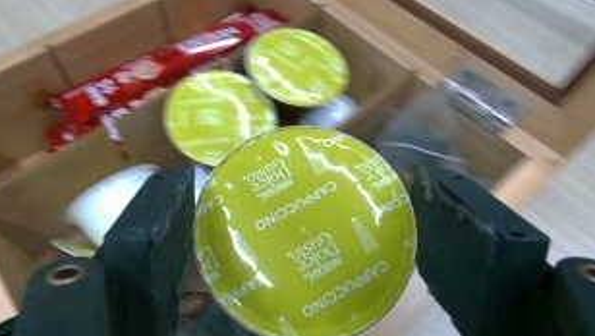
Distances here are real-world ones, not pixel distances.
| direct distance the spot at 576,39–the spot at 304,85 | 27.7 cm |
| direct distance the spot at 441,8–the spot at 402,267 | 34.6 cm |
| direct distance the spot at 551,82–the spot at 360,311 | 17.4 cm |
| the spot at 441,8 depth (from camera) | 37.3 cm |
